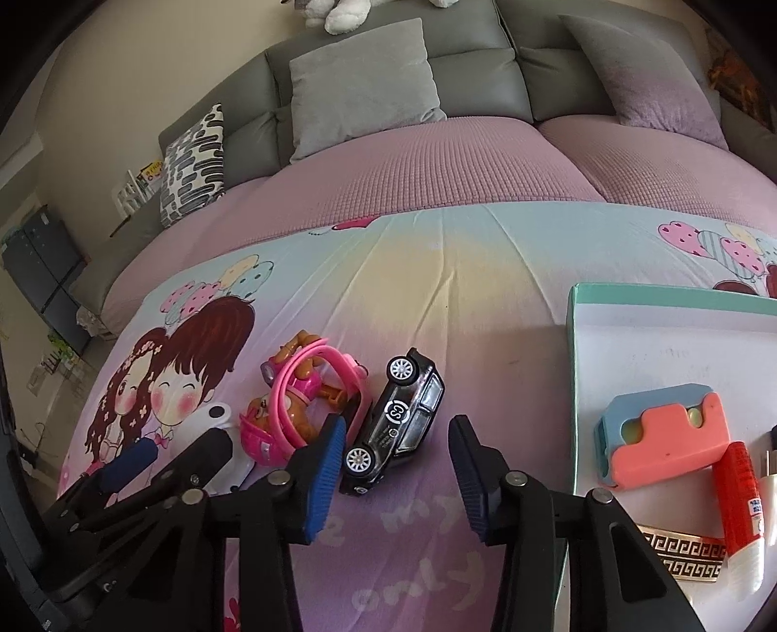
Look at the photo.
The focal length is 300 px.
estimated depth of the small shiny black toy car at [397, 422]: 5 inches
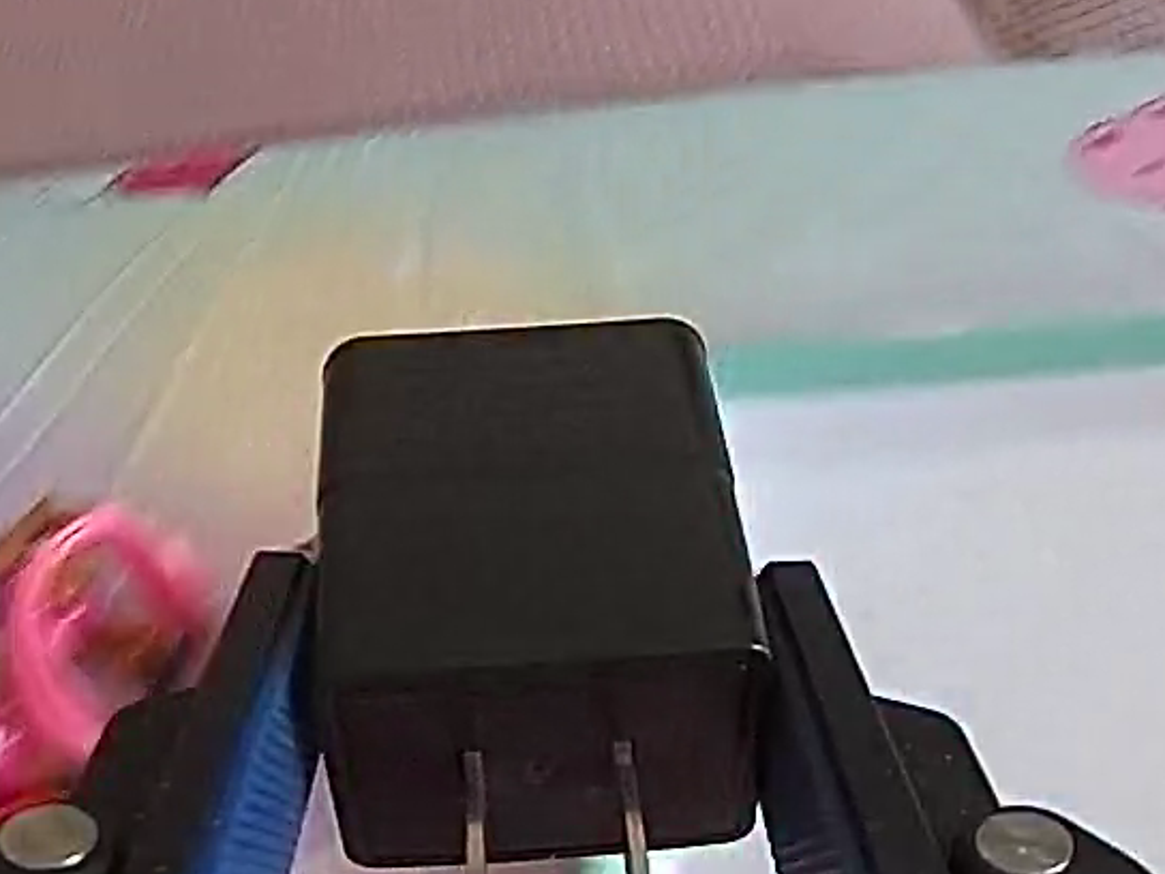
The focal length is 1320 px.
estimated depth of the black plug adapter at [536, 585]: 4 inches
